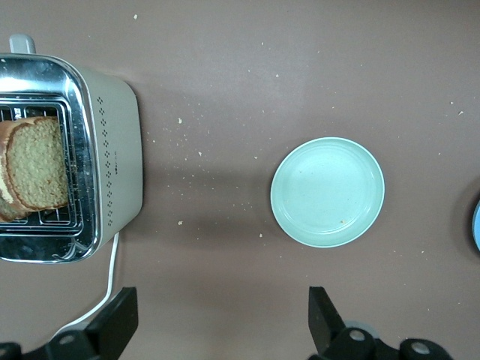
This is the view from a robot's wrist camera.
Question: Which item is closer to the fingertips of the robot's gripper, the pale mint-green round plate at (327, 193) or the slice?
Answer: the slice

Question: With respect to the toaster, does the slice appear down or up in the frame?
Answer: down

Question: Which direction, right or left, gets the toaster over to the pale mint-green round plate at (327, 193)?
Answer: right

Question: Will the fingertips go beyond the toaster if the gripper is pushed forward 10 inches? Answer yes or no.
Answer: yes

